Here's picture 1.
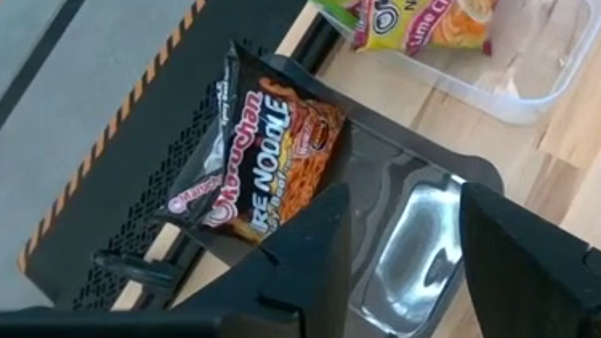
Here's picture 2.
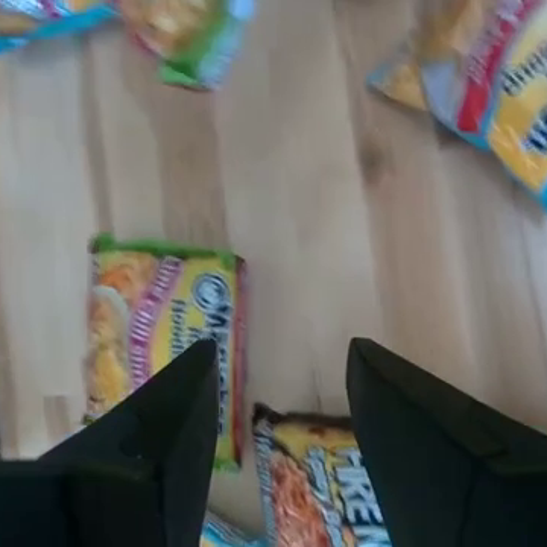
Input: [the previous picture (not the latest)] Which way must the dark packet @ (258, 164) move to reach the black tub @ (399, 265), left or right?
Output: right
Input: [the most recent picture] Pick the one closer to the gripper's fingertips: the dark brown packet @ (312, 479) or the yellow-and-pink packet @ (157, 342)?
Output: the dark brown packet
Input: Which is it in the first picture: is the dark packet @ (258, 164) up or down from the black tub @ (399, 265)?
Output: up
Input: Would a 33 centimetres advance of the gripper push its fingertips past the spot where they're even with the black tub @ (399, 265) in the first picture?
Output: yep
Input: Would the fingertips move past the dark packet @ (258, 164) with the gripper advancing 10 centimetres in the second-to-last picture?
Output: nope
